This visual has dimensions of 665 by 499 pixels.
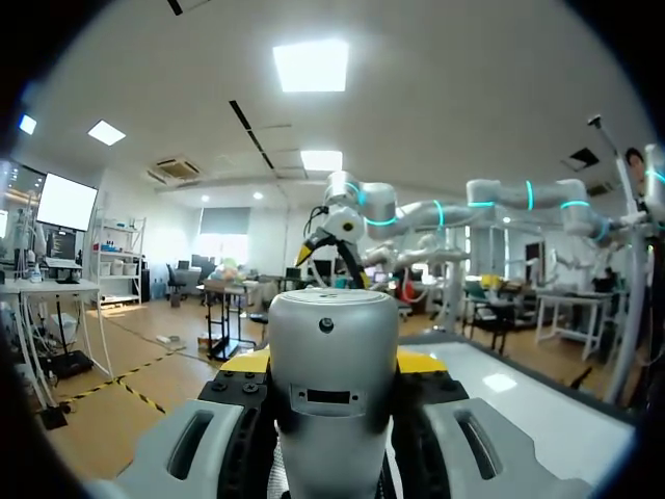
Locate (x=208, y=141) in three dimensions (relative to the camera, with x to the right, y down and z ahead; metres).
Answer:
(-1.799, -1.604, 2.378)

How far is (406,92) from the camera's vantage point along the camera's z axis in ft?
5.195

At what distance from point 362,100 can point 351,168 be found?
163.1 centimetres

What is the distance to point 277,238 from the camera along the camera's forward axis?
5.011 m

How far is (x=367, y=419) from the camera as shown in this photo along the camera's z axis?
67 mm

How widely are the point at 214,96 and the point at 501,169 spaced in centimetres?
402.4

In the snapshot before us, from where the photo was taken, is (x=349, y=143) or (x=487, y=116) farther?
(x=349, y=143)

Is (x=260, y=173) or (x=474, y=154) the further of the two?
(x=260, y=173)

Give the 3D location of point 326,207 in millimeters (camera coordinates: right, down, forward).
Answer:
(-25, -116, 508)

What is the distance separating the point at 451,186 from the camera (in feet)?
11.751

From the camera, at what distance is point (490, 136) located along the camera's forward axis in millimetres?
1910

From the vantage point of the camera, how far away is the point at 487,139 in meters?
1.990

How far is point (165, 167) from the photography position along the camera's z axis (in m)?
2.845

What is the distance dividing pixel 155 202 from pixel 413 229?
5.473m

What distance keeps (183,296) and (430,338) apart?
550.8cm

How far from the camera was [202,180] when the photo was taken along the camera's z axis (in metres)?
3.693

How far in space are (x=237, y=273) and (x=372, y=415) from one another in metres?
2.214

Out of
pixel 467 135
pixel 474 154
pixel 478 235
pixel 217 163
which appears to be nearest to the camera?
pixel 467 135

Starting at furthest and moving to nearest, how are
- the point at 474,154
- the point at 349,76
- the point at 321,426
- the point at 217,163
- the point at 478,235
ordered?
the point at 478,235 > the point at 217,163 > the point at 474,154 > the point at 349,76 > the point at 321,426

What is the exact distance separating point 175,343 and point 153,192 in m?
3.767

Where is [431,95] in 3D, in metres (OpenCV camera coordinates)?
(0.905, -1.554, 1.547)

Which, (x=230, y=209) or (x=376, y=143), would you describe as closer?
(x=376, y=143)

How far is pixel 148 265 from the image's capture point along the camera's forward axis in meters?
3.580
